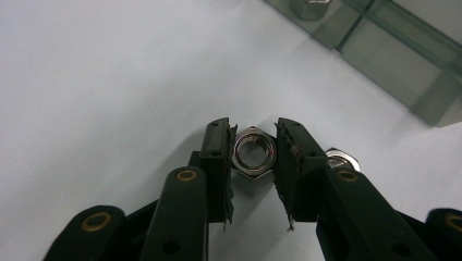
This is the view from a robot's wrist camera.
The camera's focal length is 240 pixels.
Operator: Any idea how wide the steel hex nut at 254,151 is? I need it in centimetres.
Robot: 1.7 centimeters
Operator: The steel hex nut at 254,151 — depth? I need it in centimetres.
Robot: 10.5 centimeters
